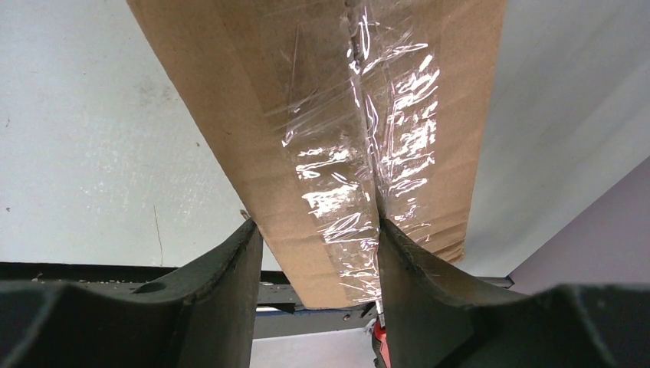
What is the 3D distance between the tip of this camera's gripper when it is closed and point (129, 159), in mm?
151

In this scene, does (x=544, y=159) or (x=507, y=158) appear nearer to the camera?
(x=507, y=158)

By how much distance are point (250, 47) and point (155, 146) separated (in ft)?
0.53

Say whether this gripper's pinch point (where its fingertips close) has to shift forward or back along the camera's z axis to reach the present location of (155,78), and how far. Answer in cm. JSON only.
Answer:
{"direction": "forward", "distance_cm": 4.2}

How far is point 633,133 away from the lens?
467mm

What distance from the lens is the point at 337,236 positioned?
0.466 ft

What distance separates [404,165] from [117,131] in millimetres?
180

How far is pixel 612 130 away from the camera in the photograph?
0.44 metres

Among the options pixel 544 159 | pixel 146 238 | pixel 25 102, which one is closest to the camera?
pixel 25 102

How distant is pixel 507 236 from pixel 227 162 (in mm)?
558

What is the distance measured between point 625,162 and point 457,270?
63.4 centimetres

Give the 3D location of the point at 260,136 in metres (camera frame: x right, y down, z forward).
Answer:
(-0.022, -0.016, 0.108)

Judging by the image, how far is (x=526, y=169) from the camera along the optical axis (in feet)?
1.39

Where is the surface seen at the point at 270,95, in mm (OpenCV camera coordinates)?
(-17, -27, 99)

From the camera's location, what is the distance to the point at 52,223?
0.23 meters

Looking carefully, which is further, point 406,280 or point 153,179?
point 153,179

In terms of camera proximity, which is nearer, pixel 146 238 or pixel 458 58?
pixel 458 58

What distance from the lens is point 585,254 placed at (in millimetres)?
626

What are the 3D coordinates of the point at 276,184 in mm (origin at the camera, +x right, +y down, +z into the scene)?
(-19, 0, 121)

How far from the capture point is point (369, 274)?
0.16 m

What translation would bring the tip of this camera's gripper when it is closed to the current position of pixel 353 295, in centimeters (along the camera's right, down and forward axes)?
(1.7, 4.1, 2.7)

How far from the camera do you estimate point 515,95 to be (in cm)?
31.9

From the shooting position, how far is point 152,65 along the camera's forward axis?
187 millimetres

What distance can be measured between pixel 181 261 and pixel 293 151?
24.1 cm

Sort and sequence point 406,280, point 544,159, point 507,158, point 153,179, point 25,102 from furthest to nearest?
point 544,159 > point 507,158 > point 153,179 > point 25,102 > point 406,280

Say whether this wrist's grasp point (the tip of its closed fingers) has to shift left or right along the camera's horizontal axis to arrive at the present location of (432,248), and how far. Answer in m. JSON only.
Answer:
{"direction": "right", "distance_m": 0.056}

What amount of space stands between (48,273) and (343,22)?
0.991ft
